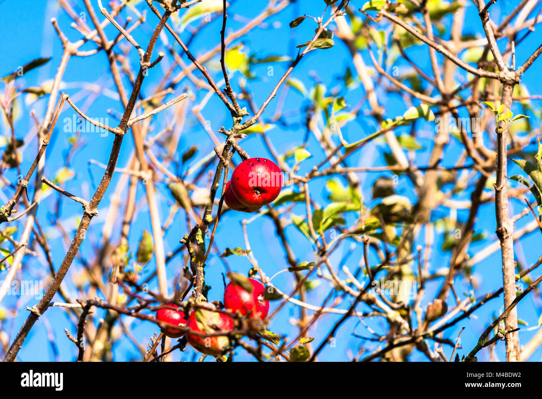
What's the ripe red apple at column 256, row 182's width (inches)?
2.5
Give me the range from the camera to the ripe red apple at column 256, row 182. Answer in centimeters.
86.4
